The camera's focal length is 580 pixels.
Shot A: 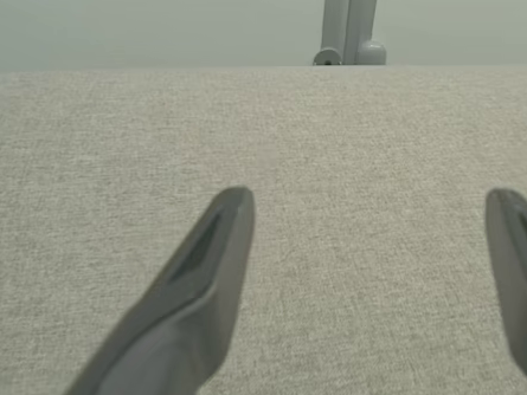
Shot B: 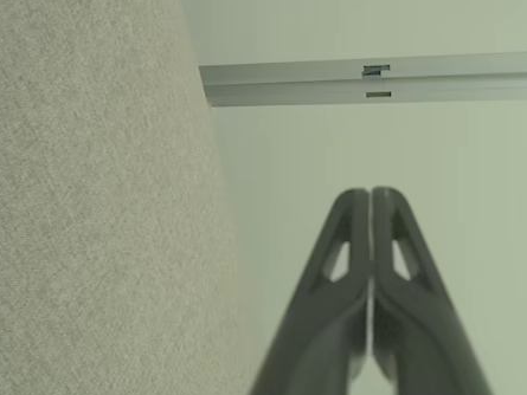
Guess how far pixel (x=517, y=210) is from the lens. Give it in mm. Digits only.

848

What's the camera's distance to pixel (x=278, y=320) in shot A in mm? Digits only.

219

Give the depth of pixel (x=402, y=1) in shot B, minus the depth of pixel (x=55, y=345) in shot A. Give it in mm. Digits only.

475

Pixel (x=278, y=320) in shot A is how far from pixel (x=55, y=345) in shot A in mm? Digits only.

76

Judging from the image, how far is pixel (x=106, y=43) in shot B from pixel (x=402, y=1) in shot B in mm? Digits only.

492

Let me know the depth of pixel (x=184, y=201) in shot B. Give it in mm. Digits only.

397

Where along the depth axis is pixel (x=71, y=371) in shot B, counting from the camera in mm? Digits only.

265

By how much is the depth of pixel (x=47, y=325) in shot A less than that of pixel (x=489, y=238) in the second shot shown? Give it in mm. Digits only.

673

